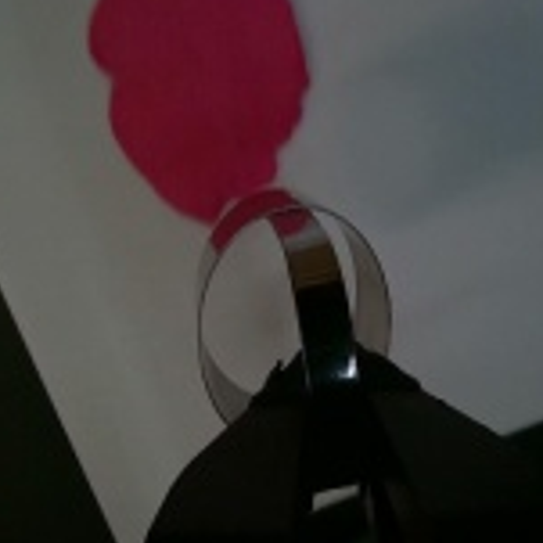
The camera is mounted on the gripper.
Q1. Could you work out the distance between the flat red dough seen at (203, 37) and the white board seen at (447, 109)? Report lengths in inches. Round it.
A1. approximately 4 in

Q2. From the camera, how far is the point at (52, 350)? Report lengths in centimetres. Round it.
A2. approximately 29 cm

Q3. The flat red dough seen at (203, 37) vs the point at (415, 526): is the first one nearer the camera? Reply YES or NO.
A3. NO

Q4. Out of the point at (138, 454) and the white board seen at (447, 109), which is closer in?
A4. the white board seen at (447, 109)

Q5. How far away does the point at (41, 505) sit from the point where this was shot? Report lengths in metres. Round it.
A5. approximately 0.31 m

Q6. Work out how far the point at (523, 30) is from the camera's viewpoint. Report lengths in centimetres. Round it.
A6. approximately 23 cm

